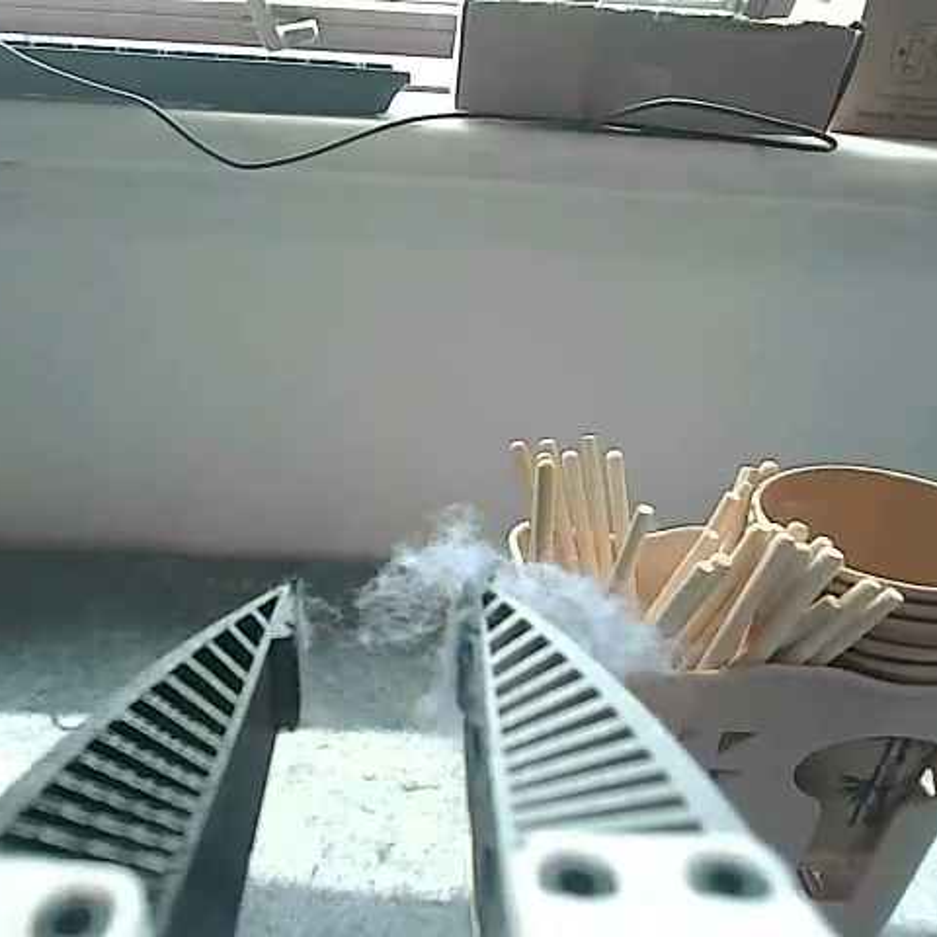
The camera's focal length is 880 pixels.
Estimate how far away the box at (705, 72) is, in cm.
42.4
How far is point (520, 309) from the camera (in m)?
0.494
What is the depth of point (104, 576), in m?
0.542
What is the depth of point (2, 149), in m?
0.434
